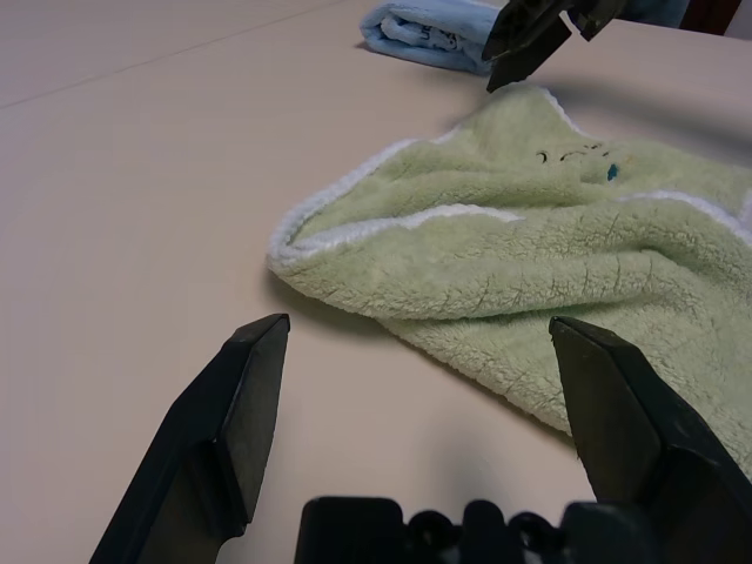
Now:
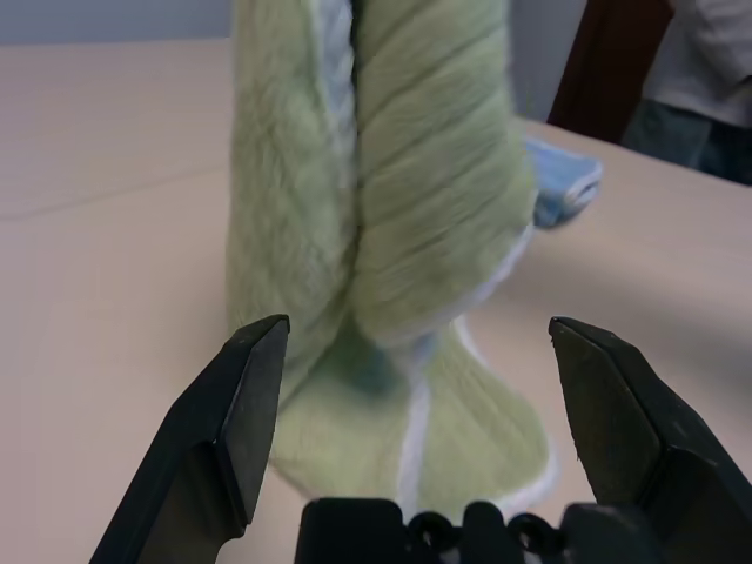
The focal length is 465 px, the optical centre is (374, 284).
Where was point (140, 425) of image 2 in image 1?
[127, 256]
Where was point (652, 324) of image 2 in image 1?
[603, 131]
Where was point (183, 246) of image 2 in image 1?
[133, 112]
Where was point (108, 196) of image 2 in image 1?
[40, 78]
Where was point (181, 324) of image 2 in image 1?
[147, 176]
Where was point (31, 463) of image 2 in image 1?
[31, 294]
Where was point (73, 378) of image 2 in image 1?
[51, 229]
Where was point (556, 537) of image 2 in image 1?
on the gripper
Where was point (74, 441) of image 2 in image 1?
[67, 274]
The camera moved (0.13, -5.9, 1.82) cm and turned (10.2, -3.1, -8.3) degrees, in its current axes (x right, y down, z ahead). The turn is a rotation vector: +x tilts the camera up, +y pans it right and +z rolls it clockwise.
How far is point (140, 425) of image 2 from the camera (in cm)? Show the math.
Same point in image 1: (127, 256)
Lens distortion: small
Corrected for the turn = (127, 256) rotated by (-10.2, 3.1, 8.3) degrees = (159, 306)
Disparity in y = 306 − 425 = -119 px
Pixels from centre = 306 − 284 = 22 px
Depth = (focal length × move down − pixels from centre × move ahead) ÷ disparity = (465 × (-5.9) − 22 × 1.82) ÷ (-119) = (-2743.5 − 40.04) ÷ (-119) = -2783.54 ÷ (-119) = 23.4 cm
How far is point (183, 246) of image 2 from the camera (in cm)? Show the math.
Same point in image 1: (133, 112)
Lens distortion: small
Corrected for the turn = (133, 112) rotated by (-10.2, 3.1, 8.3) degrees = (195, 176)
Disparity in y = 176 − 246 = -70 px
Pixels from centre = 176 − 284 = -108 px
Depth = (focal length × move down − pixels from centre × move ahead) ÷ disparity = (465 × (-5.9) − (-108) × 1.82) ÷ (-70) = (-2743.5 − (-196.56)) ÷ (-70) = -2546.94 ÷ (-70) = 36.4 cm
